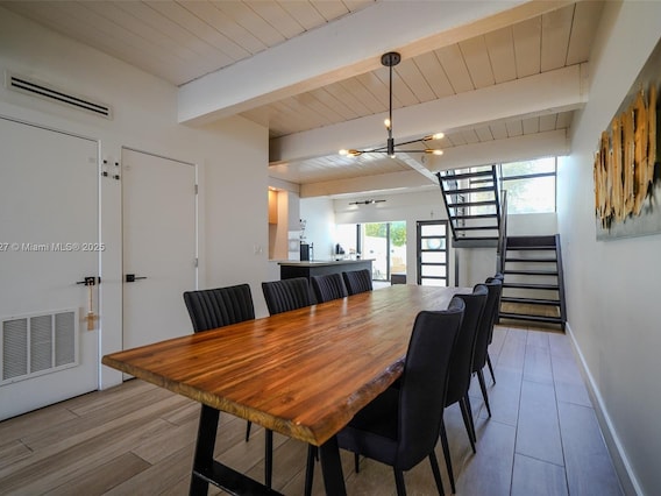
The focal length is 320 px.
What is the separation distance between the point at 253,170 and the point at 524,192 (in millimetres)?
5282

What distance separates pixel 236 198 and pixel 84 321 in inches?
77.1

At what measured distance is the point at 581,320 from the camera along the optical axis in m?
3.26

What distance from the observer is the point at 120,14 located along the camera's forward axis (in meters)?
2.24

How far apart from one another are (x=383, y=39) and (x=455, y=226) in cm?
519

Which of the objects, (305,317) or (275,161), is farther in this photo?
(275,161)

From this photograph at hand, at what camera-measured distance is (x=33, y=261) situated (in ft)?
7.83

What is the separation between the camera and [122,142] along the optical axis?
9.43 ft

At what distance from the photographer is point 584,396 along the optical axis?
8.54 ft

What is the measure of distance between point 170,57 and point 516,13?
8.50 ft

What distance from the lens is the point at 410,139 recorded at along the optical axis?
3702mm

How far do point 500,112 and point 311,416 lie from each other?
3.32 m

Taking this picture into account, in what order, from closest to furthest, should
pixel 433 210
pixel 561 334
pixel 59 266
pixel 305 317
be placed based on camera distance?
pixel 305 317 < pixel 59 266 < pixel 561 334 < pixel 433 210

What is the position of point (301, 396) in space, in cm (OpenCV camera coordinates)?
(-9, 44, 97)

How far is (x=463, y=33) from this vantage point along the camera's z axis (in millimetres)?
1938

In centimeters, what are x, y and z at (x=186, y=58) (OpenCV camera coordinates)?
(-123, -162, 277)

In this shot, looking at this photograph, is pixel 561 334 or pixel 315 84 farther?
pixel 561 334

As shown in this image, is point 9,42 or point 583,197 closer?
point 9,42

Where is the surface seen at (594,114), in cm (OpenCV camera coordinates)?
(207, -105, 257)

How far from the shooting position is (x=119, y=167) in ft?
9.37

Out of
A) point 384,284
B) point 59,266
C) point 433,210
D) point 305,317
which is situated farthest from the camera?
point 384,284

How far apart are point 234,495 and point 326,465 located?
47cm

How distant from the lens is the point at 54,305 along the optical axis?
8.15 ft
